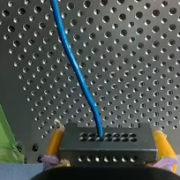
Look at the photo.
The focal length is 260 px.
[request] Give me the range from the camera to the point at (38, 1). Report lengths in inches. Just the number.
[reply] 12.7
[request] Give me the range from the camera to the point at (174, 61). Report lengths in inches. Just the number.
[reply] 14.0
[request] Give me the range from the camera to the point at (142, 28). Report lengths in inches. Just the number.
[reply] 13.1
[request] Give me the range from the camera to the point at (6, 143). Report lengths in inches. Just the number.
[reply] 18.5
[request] Give me the range from the camera to the point at (42, 61). Report lengths in inches. Just the number.
[reply] 14.6
[request] Give me the range from the camera to the point at (140, 103). Report lengths in inches. Just the number.
[reply] 15.7
